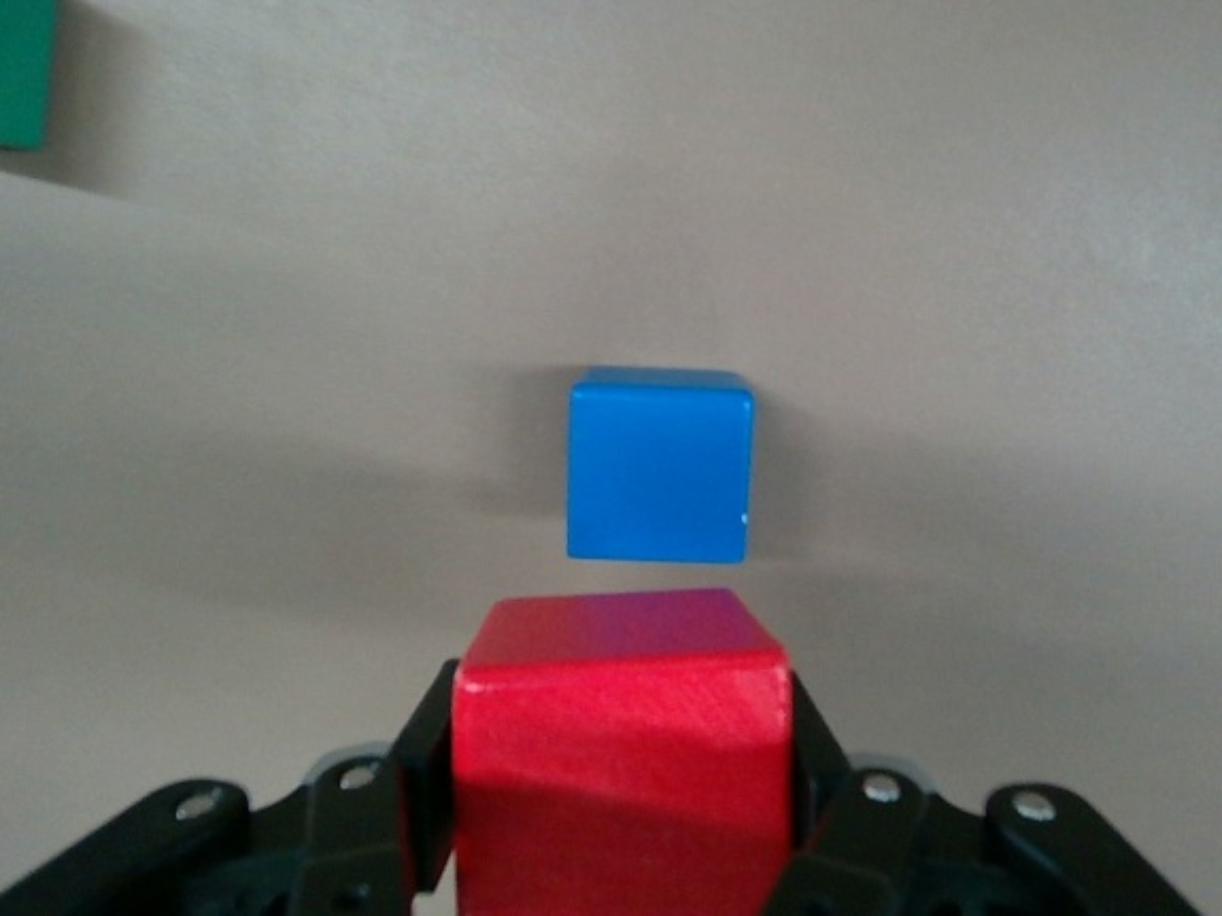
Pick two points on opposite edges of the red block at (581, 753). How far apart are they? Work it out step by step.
Physical size ≈ 5.1 cm
Opposite edges: (455, 753), (791, 753)
Size in the image = 791 − 455 = 336 px
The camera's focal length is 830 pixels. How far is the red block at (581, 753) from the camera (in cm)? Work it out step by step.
Depth = focal length × physical size ÷ size in the image = 830 × 5.1 ÷ 336 = 12.6 cm
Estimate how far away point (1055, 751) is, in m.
0.30
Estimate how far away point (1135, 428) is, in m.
0.28
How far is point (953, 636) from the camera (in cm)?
28.8
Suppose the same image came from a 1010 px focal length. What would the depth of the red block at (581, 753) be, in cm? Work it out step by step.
Depth = focal length × physical size ÷ size in the image = 1010 × 5.1 ÷ 336 = 15.3 cm
